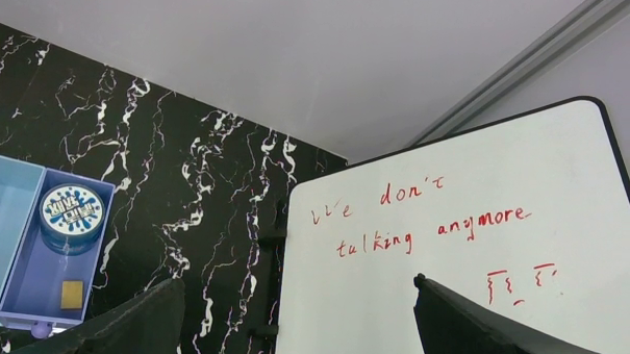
Prompt: How far must the jaws travel forward to reach the level of the round blue tin located at x=71, y=208?
Response: 230 millimetres

Prompt: Sideways move to line up with the whiteboard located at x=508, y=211, please.
Response: right by 230 millimetres

Prompt: Tell me whether the jaws would still fall short of the whiteboard once pushed 500 millimetres along their axis. Yes or no?
Response: no

Prompt: distance left right from fingers to the round blue tin located at x=71, y=208?
Response: left by 251 millimetres

